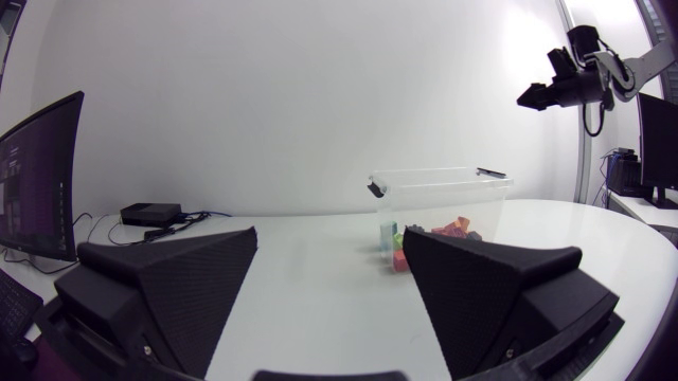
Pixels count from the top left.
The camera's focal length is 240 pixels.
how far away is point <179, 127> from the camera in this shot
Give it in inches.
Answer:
approx. 29.6 in
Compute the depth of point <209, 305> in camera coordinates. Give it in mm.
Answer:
approx. 63 mm
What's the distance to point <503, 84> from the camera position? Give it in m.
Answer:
approx. 0.750 m
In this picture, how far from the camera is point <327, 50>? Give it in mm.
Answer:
approx. 725 mm
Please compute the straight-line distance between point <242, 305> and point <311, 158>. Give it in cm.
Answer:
approx. 53.0 cm
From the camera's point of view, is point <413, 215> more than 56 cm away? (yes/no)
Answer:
no
